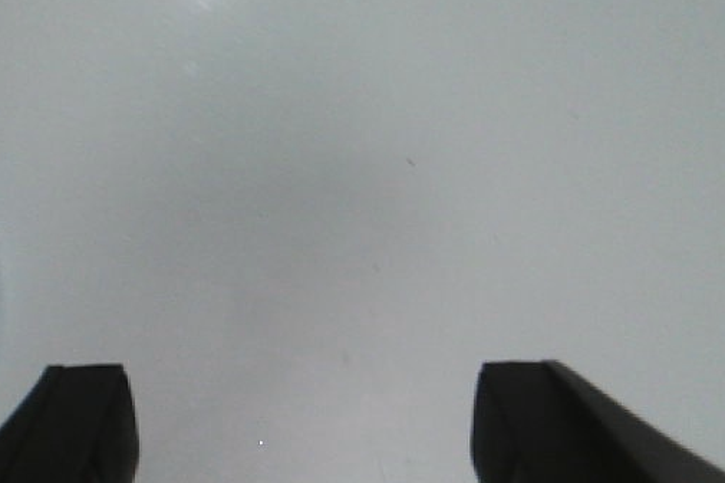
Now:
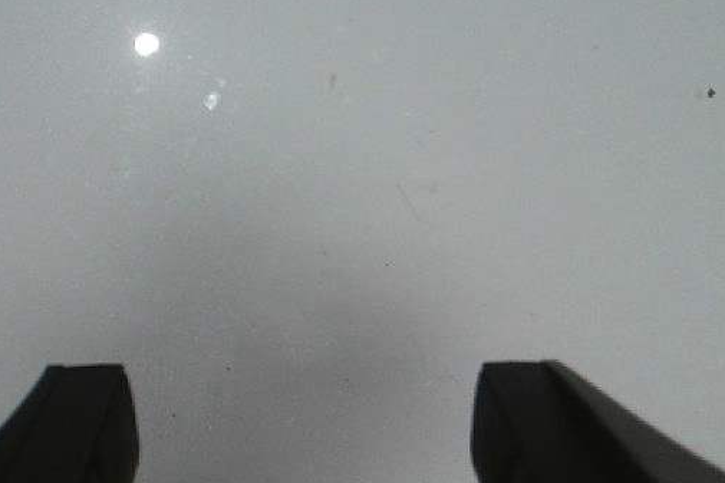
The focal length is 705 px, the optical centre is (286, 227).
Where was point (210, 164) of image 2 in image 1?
[242, 421]
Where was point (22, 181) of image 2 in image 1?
hidden
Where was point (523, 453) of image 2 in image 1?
on the gripper
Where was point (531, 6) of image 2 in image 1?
[520, 344]
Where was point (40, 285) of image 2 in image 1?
out of view
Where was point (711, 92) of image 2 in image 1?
hidden
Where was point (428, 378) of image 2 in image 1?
out of view
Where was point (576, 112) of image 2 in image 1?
hidden
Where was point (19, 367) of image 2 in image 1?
out of view
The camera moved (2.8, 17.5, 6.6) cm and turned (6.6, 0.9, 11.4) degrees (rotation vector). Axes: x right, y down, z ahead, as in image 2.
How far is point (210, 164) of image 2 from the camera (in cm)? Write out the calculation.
Match in image 1: (242, 421)
Lens distortion: small
Without the rotation = (242, 421) rotated by (-6.6, -0.9, -11.4) degrees = (278, 518)
Shift in y = 518 - 164 = 354 px
Pixels from centre = 518 - 227 = 291 px
Depth = (focal length · move down - pixels from centre · move ahead) / shift = (705 · 17.5 - 291 · 6.6) / 354 = (12337.5 - 1920.6) / 354 = 10416.9 / 354 = 29.4 cm
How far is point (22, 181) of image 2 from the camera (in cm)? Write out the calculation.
Match in image 1: hidden, so can't triangulate
Depth by eye ≈ 29.8 cm
